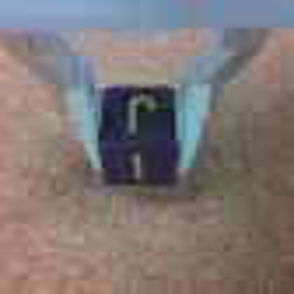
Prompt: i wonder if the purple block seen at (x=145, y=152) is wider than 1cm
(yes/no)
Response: yes

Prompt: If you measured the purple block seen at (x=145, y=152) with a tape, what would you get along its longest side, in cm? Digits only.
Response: 4.6

